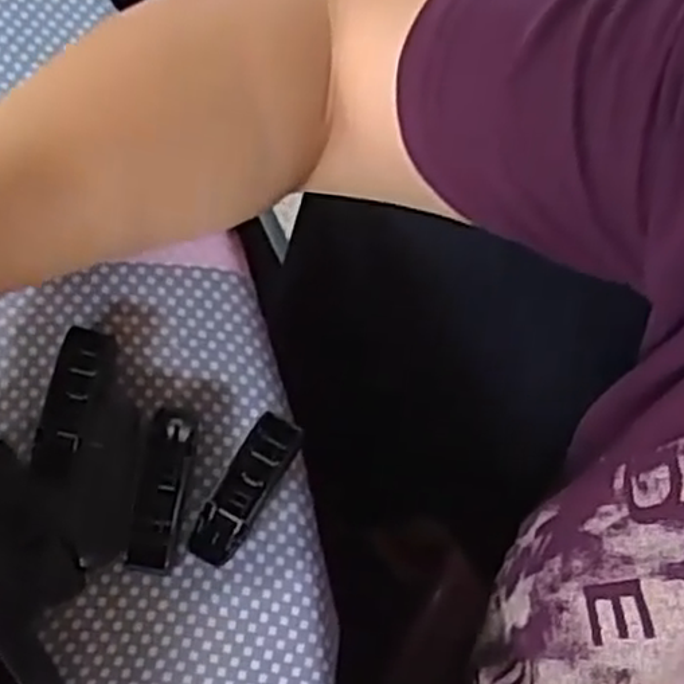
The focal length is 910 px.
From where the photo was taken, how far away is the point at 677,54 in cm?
26.0

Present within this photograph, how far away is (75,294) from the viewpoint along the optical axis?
32.8 centimetres

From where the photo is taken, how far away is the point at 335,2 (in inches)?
12.89

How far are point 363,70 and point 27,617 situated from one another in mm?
214

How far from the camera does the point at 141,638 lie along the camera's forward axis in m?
0.28

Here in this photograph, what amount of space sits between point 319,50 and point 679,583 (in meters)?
0.21

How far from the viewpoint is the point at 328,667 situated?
28.9cm

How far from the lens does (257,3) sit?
0.32 metres

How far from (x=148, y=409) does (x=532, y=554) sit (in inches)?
6.08

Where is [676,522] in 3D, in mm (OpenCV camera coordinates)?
(98, 55, 277)

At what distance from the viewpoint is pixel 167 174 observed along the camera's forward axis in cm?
29.5

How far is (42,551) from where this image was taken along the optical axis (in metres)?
0.28

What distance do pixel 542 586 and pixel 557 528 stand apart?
0.069 feet

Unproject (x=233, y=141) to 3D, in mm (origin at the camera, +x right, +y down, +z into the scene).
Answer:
(-36, -62, 304)

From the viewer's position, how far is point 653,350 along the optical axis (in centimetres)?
32.2

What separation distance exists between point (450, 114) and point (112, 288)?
0.13 m

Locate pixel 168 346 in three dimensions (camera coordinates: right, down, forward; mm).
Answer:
(-63, 3, 327)

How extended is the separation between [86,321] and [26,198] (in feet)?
0.22
